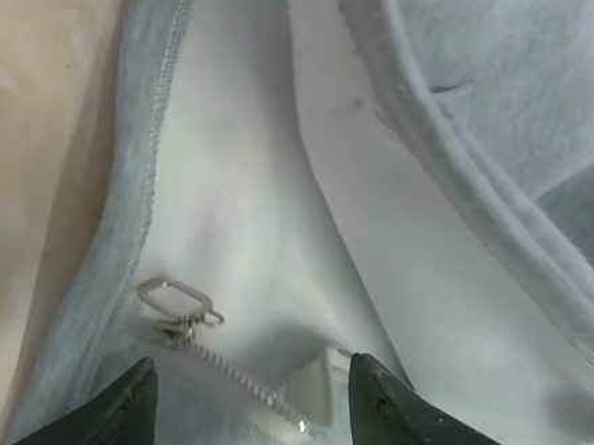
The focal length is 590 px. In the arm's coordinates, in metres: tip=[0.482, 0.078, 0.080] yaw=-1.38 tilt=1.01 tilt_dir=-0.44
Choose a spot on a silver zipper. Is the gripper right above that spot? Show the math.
Silver zipper: pixel (177, 330)
Spot straight below the gripper: (131, 335)
Error right in the image ≈ 0.012 m
Error up in the image ≈ 0.002 m
Image right, in the arm's axes = (cos(yaw), sin(yaw)) = (cos(-1.38), sin(-1.38)) = (0.190, -0.982)
Image up, in the arm's axes = (-sin(yaw), cos(yaw)) = (0.982, 0.190)
Move = error right × image right + error up × image up = 0.012 × (0.190, -0.982) + 0.002 × (0.982, 0.190) = (0.004, -0.011) m
Goal = tip + move = (0.482, 0.078) + (0.004, -0.011) = (0.486, 0.067) m
Distance to move = √(0.004² + (-0.011)²) = 0.012 m
Lined up (within 0.02 m)? 0.012 < 0.02, so yes
